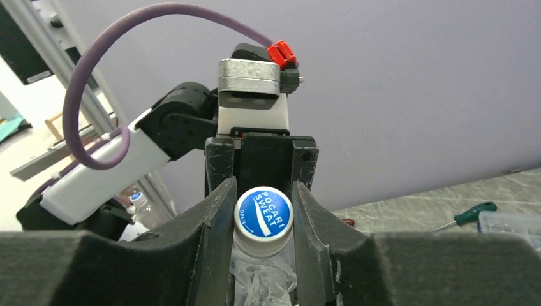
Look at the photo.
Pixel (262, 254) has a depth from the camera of thirteen centimetres.
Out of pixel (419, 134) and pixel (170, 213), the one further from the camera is pixel (170, 213).
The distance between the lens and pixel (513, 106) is sixty-one centimetres.
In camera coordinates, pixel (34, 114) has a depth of two hundred thirty-nine centimetres.
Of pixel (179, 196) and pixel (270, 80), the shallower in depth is pixel (270, 80).
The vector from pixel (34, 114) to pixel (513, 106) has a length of three hundred nineteen centimetres.
